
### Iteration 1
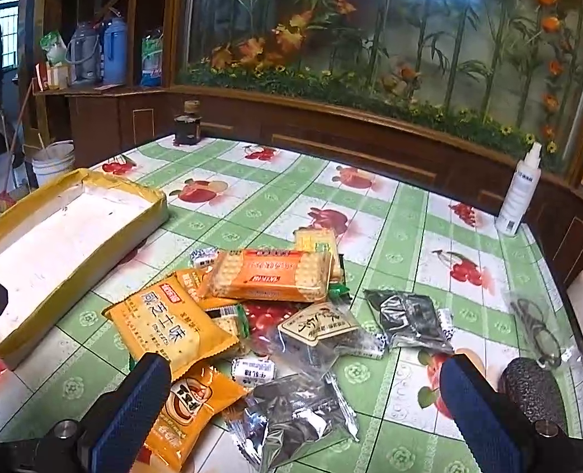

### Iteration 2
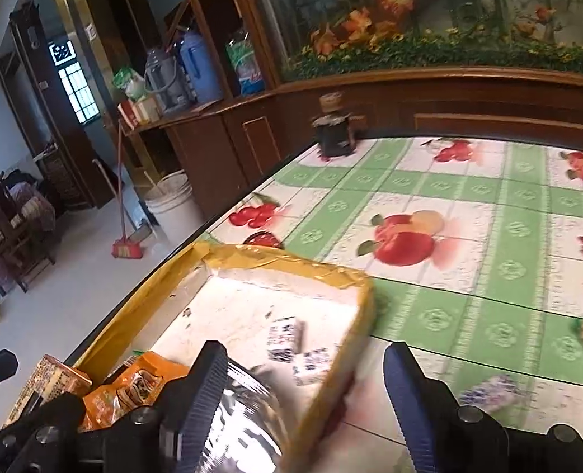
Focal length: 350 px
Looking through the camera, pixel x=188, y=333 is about 288mm away.
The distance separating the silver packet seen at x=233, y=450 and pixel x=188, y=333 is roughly 151mm.
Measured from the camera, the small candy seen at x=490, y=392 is 157mm away.
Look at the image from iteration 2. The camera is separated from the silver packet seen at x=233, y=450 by 153mm.
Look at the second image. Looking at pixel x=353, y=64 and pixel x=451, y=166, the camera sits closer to pixel x=451, y=166.
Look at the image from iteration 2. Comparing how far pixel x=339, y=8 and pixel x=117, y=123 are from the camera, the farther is pixel x=117, y=123.
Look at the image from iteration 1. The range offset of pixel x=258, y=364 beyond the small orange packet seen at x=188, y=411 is 35mm.
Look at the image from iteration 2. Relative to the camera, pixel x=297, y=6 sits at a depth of 1120mm.
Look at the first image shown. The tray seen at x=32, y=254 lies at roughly 349mm from the camera.
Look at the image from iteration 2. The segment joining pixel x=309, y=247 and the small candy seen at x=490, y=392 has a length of 223mm.
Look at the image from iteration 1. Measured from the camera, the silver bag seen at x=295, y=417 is 212mm away.
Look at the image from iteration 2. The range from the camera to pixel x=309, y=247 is 345mm.
